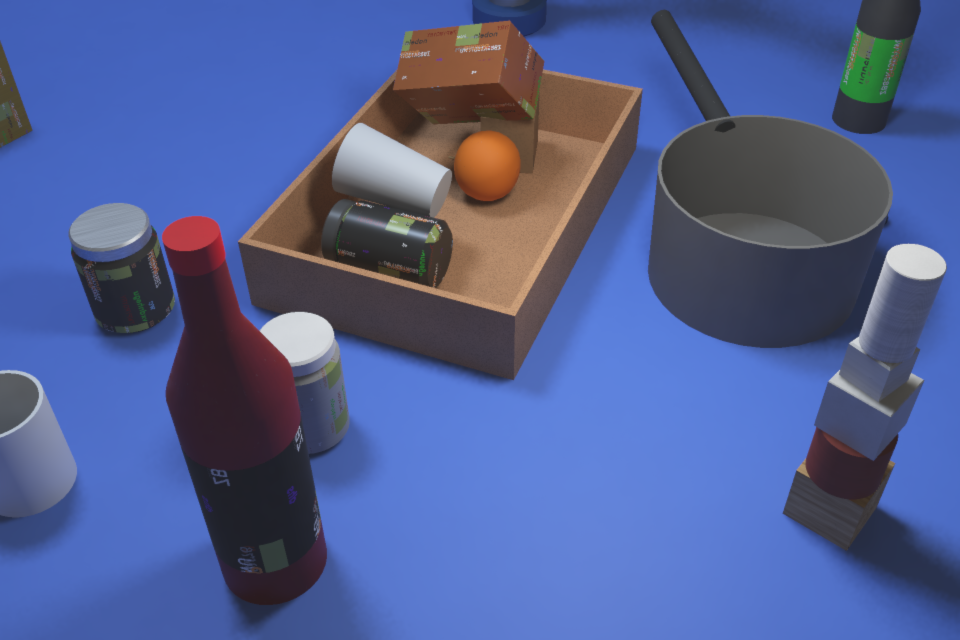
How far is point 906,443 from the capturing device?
2.678ft

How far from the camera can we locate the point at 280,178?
1092 mm

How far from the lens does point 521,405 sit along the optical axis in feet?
2.789

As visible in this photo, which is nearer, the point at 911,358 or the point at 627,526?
the point at 911,358

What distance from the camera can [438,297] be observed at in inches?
33.09

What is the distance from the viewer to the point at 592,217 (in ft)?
3.292

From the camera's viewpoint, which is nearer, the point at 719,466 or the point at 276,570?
the point at 276,570

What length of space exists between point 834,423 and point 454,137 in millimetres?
595

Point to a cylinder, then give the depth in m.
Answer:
(902,302), 0.606 m

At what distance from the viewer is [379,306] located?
87.6 cm

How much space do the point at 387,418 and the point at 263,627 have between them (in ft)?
0.669

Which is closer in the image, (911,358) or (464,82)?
(911,358)

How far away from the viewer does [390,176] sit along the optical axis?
0.925 meters

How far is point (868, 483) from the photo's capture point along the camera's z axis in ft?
2.303

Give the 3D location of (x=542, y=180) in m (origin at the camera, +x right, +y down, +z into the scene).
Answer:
(0.066, -0.148, 1.080)

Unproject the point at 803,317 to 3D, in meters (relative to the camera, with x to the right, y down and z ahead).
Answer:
(0.277, -0.002, 0.874)

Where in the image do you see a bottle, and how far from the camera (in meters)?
(240, 429), 0.590 meters

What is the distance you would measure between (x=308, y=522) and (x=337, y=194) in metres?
0.440

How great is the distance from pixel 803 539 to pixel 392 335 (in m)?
0.377
